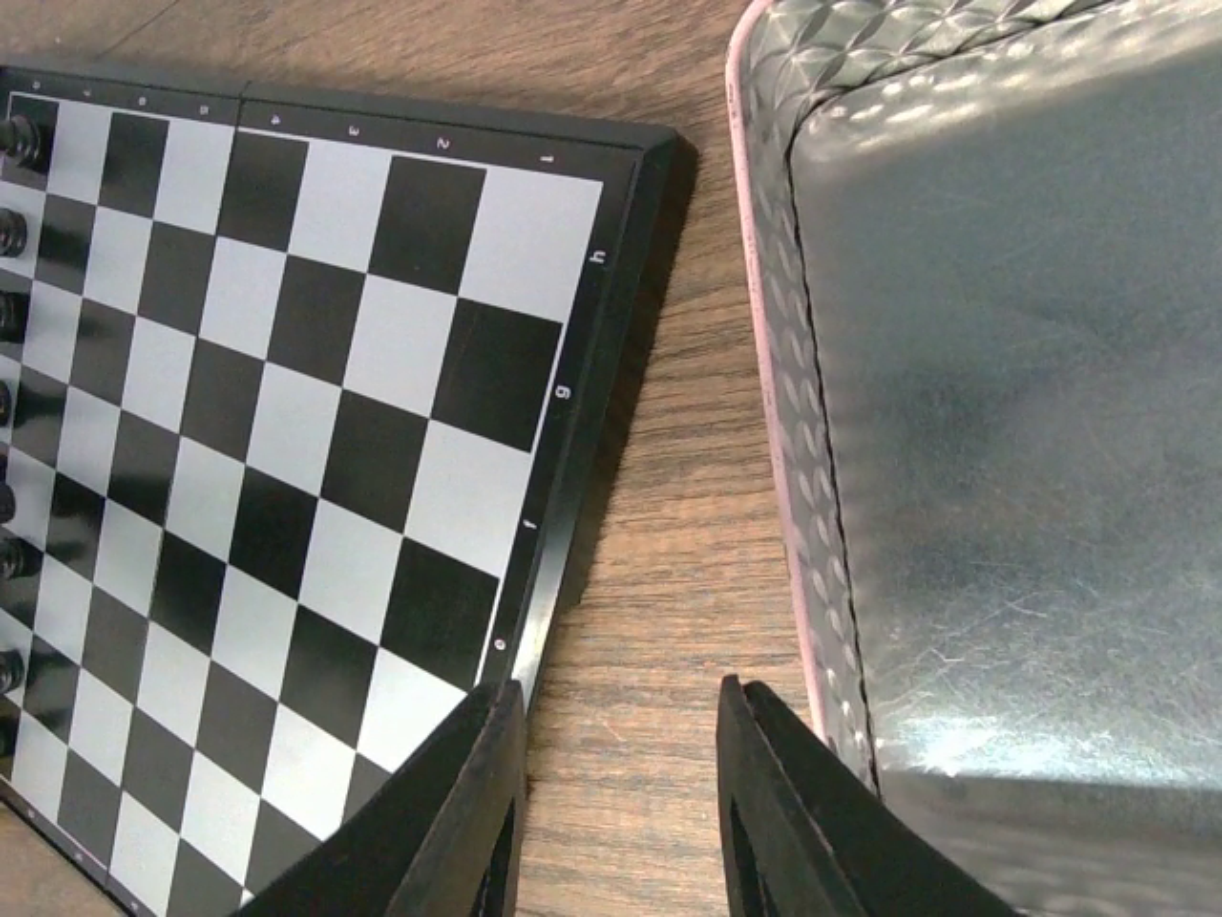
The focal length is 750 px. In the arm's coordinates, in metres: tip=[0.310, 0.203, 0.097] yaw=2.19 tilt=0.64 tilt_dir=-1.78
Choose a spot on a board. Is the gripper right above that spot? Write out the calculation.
Board: pixel (308, 377)
Going straight down, the gripper lands at: (782, 616)
Offset right in the picture ≈ -0.128 m
Offset up in the picture ≈ 0.060 m
Picture right, in the arm's axes = (cos(yaw), sin(yaw)) = (cos(2.19), sin(2.19)) = (-0.580, 0.814)
Picture up, in the arm's axes = (-sin(yaw), cos(yaw)) = (-0.814, -0.580)
Move = offset right * picture right + offset up * picture up = -0.128 * (-0.580, 0.814) + 0.060 * (-0.814, -0.580) = (0.025, -0.139) m
Goal = tip + move = (0.310, 0.203) + (0.025, -0.139) = (0.335, 0.064) m
Distance to move = sqrt(0.025^2 + (-0.139)^2) = 0.141 m
Lined up (within 0.02 m)? 0.141 >= 0.02, so no
